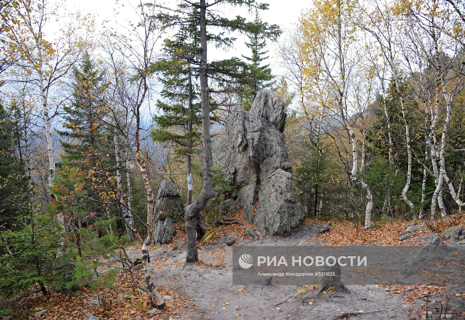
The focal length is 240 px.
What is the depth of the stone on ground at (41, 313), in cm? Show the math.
Opposite edges: (34, 315), (48, 309)
Actual size ≈ 30.2 cm
Size in the image = √((48 - 34)² + (315 - 309)²) = 15 px
Depth = focal length · actual size / size in the image = 240 · 30.2 / 15 = 483.2 cm
